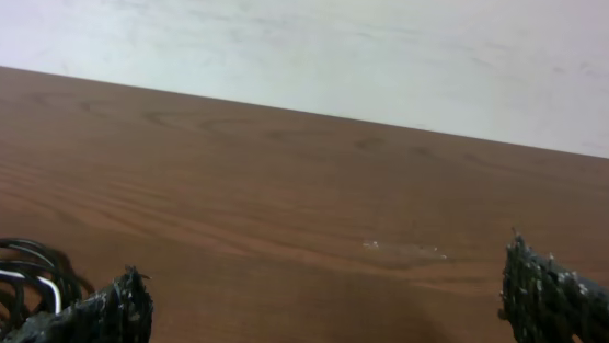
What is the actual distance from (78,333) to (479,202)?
0.45 meters

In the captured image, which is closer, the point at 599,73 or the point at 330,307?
the point at 330,307

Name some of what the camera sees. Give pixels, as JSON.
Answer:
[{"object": "cables", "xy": [11, 283]}]

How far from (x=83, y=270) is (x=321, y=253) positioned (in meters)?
0.20

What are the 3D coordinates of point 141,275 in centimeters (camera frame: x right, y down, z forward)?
(-13.7, 8.7, 30.3)

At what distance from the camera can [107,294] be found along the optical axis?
8.1 cm

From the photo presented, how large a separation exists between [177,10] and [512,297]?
0.62m

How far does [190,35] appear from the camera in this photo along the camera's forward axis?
23.21 inches

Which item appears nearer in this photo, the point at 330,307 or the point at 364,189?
the point at 330,307

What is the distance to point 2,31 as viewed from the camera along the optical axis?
64.4 centimetres

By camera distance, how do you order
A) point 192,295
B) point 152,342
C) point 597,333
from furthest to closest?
1. point 192,295
2. point 152,342
3. point 597,333

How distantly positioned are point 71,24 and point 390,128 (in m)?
0.58

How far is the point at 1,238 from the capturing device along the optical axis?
32.7 cm

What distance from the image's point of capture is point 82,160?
1.442 ft

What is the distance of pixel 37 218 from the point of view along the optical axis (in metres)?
0.35

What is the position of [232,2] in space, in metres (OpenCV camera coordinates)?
(-0.112, -0.264, 0.553)

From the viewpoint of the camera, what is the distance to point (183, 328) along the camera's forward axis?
0.871 ft

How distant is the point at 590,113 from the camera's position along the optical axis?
1.783 feet
